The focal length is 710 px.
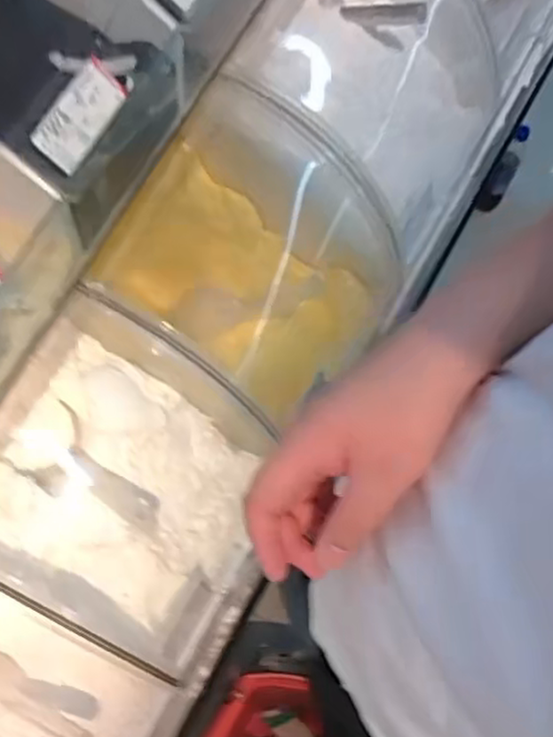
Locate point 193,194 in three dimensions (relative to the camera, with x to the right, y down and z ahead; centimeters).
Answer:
(-11.8, -21.4, 103.9)

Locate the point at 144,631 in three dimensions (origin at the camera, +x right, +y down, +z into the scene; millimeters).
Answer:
(-152, 304, 757)

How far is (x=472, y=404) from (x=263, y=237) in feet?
2.394

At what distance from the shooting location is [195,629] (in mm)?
772

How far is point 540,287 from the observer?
0.385 metres

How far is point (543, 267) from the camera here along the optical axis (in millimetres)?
391

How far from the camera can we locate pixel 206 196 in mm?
1042

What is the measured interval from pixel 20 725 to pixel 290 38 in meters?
0.867

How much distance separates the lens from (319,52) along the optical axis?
992mm

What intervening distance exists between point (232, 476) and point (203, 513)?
0.063 meters

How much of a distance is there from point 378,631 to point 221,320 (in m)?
0.694

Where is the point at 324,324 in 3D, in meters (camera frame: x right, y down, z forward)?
(0.061, -0.045, 1.033)

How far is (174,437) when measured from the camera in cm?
84.1

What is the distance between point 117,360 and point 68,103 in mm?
271

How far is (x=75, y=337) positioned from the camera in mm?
816

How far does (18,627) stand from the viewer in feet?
2.519

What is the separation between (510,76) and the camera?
1.178 m
